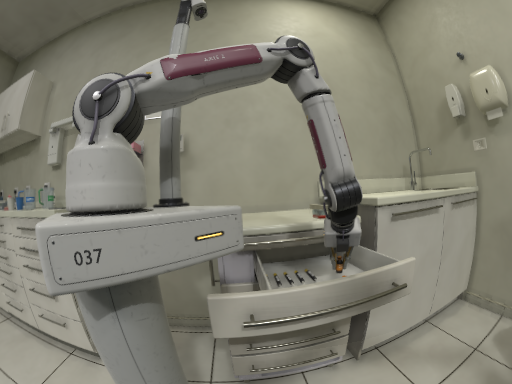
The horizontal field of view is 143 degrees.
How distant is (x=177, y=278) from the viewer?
1.188m

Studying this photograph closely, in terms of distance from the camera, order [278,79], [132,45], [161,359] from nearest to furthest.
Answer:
[161,359], [278,79], [132,45]

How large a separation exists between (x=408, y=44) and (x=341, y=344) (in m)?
2.362

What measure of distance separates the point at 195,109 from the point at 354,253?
3.965 ft

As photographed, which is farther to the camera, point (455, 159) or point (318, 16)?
point (318, 16)

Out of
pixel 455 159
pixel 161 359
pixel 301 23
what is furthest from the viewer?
pixel 301 23

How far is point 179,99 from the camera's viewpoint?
0.315 m

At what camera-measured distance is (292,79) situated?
411 millimetres

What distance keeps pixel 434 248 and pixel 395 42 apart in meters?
1.946

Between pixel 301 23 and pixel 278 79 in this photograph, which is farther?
pixel 301 23

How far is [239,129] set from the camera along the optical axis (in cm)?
125.2

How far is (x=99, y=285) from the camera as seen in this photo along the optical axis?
163mm

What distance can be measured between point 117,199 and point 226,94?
120.7 cm

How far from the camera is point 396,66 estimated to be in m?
1.430

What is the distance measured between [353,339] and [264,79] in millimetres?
1201

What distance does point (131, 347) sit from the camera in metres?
0.219

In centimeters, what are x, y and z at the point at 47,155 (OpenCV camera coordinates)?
(-176.8, -31.0, 107.4)

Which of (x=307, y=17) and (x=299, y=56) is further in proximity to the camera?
(x=307, y=17)

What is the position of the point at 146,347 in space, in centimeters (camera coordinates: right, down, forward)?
(-18.2, 25.8, 23.7)

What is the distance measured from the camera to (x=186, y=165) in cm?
121.3

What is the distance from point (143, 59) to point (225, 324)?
1735 millimetres

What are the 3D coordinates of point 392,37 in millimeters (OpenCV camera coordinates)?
(1398, -1582, 1342)

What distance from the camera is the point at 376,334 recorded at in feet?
2.346
